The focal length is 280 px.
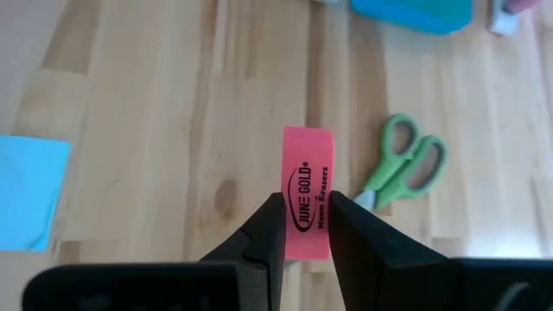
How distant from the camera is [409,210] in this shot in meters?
0.267

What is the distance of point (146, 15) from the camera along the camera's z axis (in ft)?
0.800

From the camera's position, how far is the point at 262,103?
25.4 centimetres

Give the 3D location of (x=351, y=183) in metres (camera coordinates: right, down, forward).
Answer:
(0.065, 0.024, 0.257)

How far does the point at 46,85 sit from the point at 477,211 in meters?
0.403

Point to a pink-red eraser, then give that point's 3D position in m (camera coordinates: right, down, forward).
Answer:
(308, 186), at (0.011, 0.011, 0.103)

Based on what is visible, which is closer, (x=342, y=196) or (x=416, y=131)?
(x=342, y=196)

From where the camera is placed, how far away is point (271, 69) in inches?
10.33

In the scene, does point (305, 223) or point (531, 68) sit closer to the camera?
point (305, 223)

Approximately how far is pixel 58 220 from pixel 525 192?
1.447ft

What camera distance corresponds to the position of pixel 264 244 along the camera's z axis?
6.6cm

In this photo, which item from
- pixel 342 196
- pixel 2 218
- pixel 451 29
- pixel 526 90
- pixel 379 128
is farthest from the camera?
pixel 526 90

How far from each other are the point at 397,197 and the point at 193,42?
234mm

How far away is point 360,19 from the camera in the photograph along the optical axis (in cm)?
29.9

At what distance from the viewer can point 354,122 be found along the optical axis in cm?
27.3

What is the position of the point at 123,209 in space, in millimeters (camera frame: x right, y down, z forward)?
(-115, 39, 207)

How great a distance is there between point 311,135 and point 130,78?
0.192 meters

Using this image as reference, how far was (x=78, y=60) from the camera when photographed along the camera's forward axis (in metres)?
0.222
